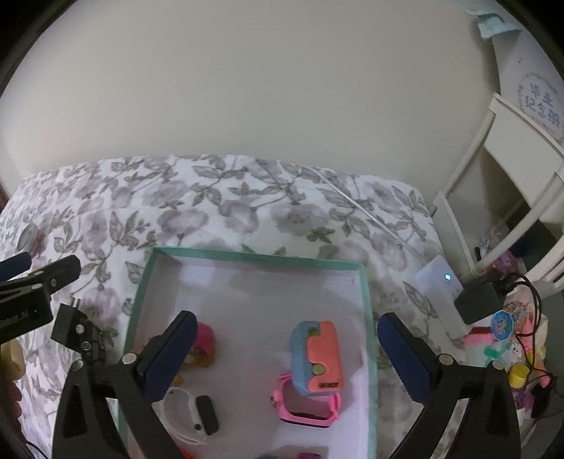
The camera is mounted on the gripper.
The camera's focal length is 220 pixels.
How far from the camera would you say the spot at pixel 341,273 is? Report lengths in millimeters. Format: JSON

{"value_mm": 233}

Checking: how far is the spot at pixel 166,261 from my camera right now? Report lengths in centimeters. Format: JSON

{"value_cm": 21.7}

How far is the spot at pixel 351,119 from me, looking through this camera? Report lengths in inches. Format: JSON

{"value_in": 11.6}

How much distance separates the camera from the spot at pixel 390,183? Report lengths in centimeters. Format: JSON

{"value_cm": 36.2}

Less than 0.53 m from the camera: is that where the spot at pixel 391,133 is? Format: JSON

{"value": true}

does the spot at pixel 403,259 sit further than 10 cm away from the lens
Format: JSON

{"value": true}

